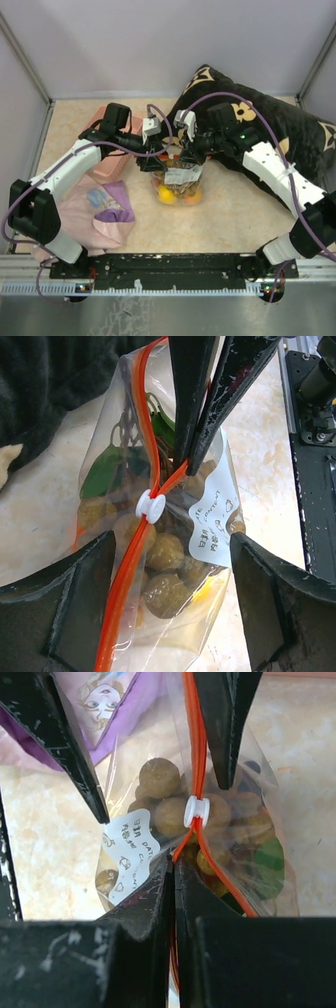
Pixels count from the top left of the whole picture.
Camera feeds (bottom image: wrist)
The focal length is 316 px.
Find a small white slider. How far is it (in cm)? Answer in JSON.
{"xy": [196, 811], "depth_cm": 15.0}
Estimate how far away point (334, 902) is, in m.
0.334
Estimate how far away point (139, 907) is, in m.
0.086
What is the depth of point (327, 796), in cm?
35.3
